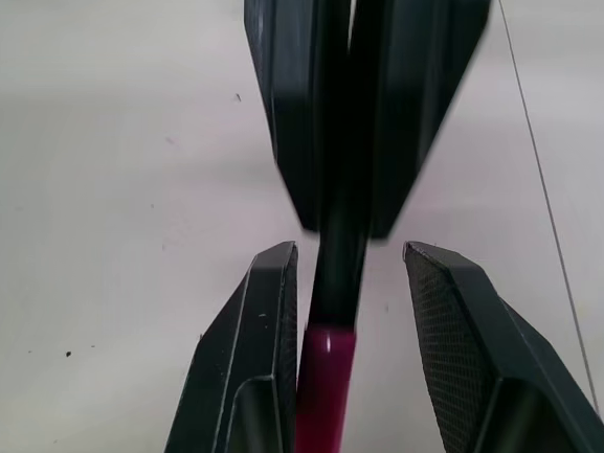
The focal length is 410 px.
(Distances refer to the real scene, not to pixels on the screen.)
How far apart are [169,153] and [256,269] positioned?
0.135m

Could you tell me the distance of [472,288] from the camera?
71 mm

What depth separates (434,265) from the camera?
78 millimetres

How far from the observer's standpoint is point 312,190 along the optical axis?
7.9 centimetres

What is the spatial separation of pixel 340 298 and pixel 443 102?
46 millimetres

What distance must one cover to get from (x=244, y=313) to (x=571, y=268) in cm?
20.9

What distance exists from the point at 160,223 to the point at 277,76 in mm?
139

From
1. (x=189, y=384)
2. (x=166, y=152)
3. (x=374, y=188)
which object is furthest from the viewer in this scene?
(x=166, y=152)

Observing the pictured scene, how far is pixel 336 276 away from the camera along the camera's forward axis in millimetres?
91

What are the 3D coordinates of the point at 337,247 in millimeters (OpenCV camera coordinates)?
(8, 5, 90)

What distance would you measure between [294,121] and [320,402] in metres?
0.060

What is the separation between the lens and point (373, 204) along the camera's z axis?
86 millimetres

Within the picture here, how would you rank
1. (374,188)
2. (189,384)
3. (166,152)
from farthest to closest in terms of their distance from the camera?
(166,152)
(374,188)
(189,384)

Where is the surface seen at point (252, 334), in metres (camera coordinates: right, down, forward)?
(-0.008, 0.017, 0.065)

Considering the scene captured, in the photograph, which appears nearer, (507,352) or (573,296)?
(507,352)

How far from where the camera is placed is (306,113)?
6.8 centimetres

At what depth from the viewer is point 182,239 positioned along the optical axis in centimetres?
18.6

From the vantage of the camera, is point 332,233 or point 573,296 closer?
point 332,233

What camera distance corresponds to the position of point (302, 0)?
6.0 cm

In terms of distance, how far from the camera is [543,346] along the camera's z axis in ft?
0.207

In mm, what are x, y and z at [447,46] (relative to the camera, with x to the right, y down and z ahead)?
(23, -28, 65)

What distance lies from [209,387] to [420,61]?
59mm
